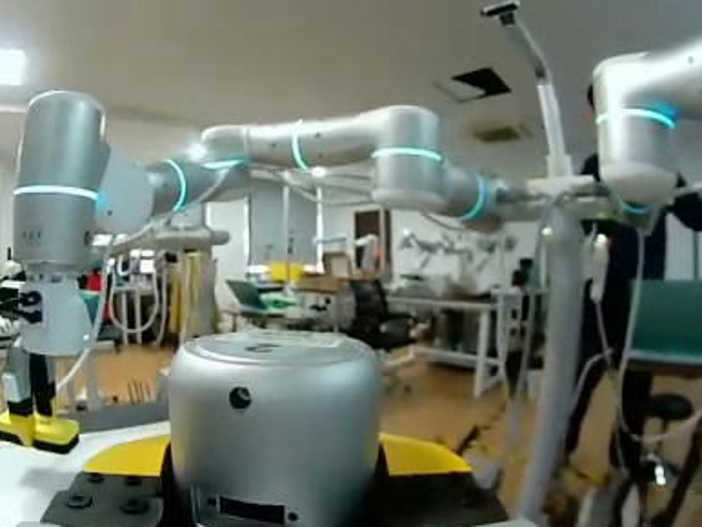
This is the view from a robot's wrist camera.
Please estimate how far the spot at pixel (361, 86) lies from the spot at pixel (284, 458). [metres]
3.559 metres
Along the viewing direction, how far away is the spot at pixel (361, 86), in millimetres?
3227 millimetres
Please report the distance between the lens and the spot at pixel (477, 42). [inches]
93.4 inches
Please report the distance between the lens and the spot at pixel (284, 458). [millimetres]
66 millimetres
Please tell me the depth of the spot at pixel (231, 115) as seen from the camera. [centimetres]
374.2 centimetres
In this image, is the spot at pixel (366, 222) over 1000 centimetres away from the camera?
no
